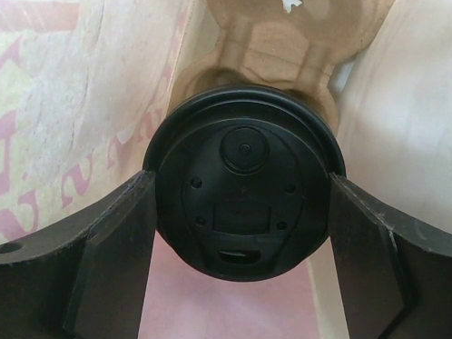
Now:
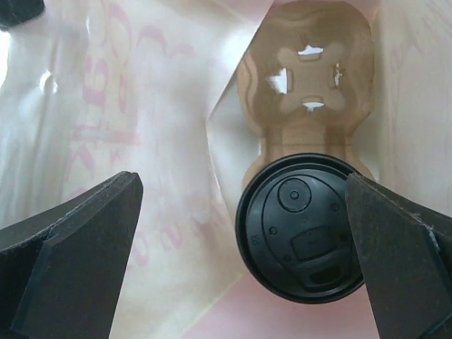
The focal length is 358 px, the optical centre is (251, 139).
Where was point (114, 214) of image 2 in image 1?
on the gripper
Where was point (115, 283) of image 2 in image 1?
on the gripper
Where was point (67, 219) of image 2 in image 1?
on the gripper
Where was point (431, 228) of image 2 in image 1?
on the gripper
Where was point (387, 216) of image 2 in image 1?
on the gripper
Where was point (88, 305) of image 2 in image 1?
on the gripper
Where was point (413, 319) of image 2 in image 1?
on the gripper
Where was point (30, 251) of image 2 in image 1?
on the gripper
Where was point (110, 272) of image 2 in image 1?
on the gripper
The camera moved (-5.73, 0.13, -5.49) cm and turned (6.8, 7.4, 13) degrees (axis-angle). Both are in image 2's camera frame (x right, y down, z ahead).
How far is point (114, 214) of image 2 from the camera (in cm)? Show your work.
In image 1: it moves with the camera, so can't triangulate
Depth by eye ~ 12.1 cm
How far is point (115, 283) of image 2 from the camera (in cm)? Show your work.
In image 1: it moves with the camera, so can't triangulate
Depth by eye ~ 12.3 cm
